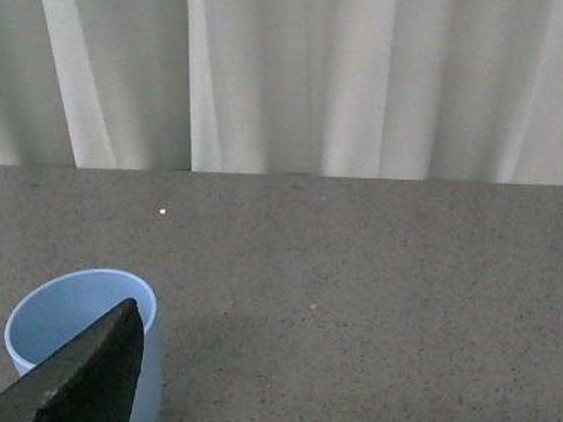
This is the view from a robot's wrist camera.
> How far to go forward till I'm level with the blue cup @ (x=61, y=312)?
About 19.9 centimeters along the axis.
> Which way is the blue cup @ (x=61, y=312) from the gripper, left or right?
It's left for the blue cup @ (x=61, y=312).
